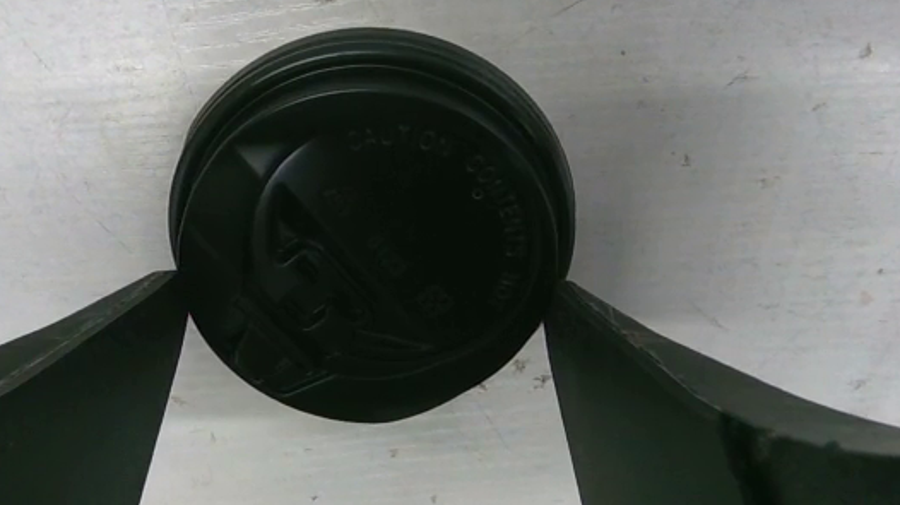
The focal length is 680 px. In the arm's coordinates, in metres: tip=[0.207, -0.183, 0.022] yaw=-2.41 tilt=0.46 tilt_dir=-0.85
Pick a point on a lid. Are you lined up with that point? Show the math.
Lid: at (372, 225)
Going straight down, the gripper lands at: (362, 292)
Error right in the image ~ 0.003 m
Error up in the image ~ 0.021 m
Image right, in the arm's axes = (cos(yaw), sin(yaw)) = (cos(-2.41), sin(-2.41)) = (-0.744, -0.668)
Image up, in the arm's axes = (-sin(yaw), cos(yaw)) = (0.668, -0.744)
Move = error right * image right + error up * image up = 0.003 * (-0.744, -0.668) + 0.021 * (0.668, -0.744) = (0.012, -0.018) m
Goal = tip + move = (0.207, -0.183) + (0.012, -0.018) = (0.219, -0.201) m
Length of the move = sqrt(0.012**2 + (-0.018)**2) = 0.022 m
Lined up (within 0.02 m)? 0.022 >= 0.02, so no
